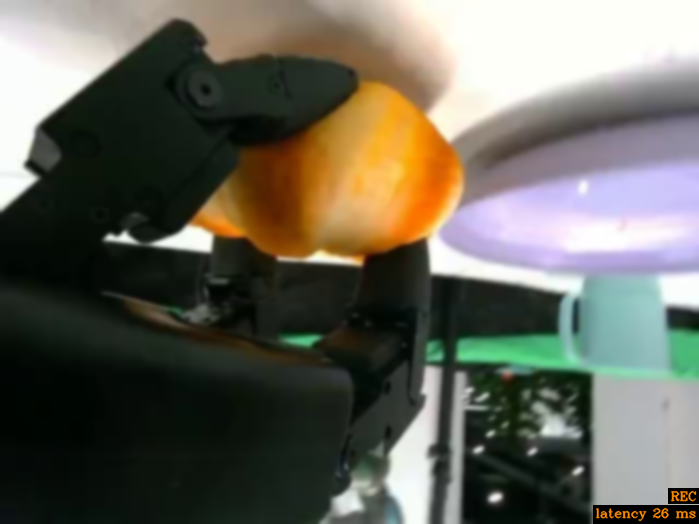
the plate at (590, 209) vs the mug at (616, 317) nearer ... the plate
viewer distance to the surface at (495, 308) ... 803 mm
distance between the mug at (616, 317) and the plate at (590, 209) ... 204 mm
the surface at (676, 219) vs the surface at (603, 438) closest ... the surface at (676, 219)
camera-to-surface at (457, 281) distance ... 781 mm
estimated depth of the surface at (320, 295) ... 719 mm
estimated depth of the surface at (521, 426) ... 4100 mm
